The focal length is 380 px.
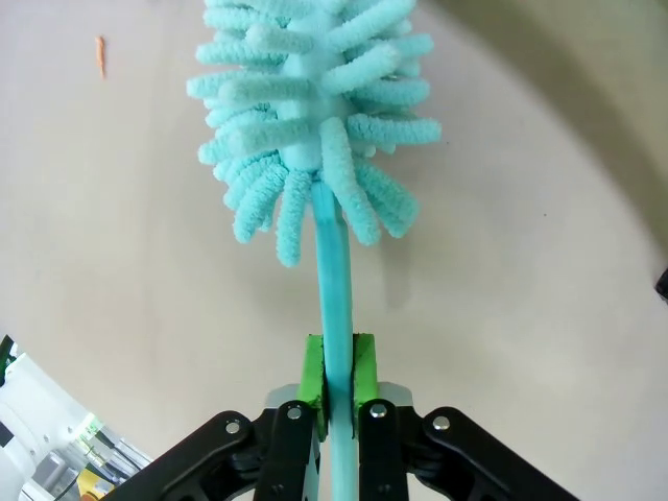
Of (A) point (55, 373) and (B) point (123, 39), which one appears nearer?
(B) point (123, 39)

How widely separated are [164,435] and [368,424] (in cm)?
27.9

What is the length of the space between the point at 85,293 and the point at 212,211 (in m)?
0.138

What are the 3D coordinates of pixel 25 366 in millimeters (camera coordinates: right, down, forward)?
(-428, 152, 381)

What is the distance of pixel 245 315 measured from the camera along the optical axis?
9.40 inches

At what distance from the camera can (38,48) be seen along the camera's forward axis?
0.625ft

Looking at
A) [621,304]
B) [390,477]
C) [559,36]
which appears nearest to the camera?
[390,477]

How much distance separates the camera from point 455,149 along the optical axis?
0.192m

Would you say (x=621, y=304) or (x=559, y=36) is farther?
(x=621, y=304)

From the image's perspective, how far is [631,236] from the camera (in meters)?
0.193

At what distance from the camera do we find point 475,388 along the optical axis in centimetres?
24.0

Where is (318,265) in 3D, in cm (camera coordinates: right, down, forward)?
(-0.5, 0.2, 11.2)

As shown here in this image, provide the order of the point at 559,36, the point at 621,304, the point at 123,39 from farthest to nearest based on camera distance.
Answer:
the point at 621,304 > the point at 123,39 > the point at 559,36

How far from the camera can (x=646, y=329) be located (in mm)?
212

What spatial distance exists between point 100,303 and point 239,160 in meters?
0.217

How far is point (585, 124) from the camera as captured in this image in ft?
0.580

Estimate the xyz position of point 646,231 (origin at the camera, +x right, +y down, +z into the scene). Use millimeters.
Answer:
(208, -17, 190)

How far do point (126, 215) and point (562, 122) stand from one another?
27.7 cm

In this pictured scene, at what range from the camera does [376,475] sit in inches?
3.01

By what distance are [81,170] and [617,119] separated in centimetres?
35.2

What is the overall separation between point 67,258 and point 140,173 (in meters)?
0.104

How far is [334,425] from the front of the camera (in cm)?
12.5
